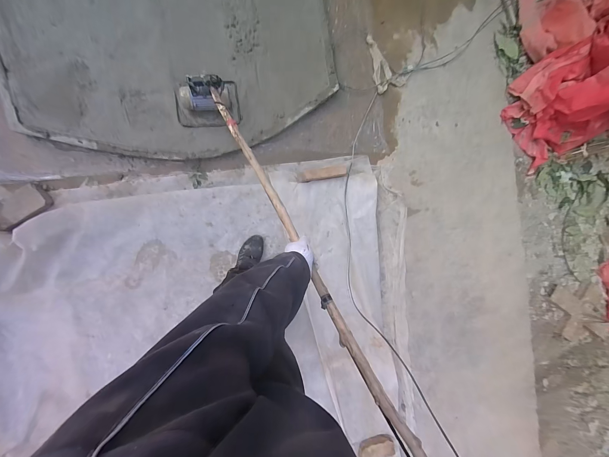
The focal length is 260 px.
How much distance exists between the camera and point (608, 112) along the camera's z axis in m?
1.26

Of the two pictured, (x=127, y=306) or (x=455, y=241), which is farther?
(x=455, y=241)

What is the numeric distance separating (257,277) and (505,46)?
168.0cm

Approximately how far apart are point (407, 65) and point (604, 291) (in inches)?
69.30

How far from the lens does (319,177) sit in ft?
4.10

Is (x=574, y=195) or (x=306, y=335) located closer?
(x=306, y=335)

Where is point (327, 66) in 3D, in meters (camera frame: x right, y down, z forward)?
(0.107, -0.754, 1.203)

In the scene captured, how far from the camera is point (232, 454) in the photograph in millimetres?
174

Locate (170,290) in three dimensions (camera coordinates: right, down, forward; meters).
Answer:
(-0.639, 0.295, 1.232)

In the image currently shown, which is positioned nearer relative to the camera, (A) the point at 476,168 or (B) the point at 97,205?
(B) the point at 97,205

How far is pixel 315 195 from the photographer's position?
4.180 feet

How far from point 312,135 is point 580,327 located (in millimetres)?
1904

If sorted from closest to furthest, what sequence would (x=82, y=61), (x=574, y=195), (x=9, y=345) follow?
(x=82, y=61) → (x=9, y=345) → (x=574, y=195)

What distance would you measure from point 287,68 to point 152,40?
551 millimetres

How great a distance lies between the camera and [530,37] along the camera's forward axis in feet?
4.07

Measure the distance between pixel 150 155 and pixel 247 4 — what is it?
75.7 cm

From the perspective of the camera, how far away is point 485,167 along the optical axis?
1430mm

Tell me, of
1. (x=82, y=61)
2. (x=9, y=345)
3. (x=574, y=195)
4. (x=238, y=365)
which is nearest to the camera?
(x=238, y=365)

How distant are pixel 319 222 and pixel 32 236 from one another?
121.2cm

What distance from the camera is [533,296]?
60.92 inches

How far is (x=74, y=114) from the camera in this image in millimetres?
1039

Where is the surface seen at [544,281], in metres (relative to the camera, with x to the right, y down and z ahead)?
(1.419, 0.314, 1.532)

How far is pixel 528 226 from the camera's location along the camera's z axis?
58.46 inches
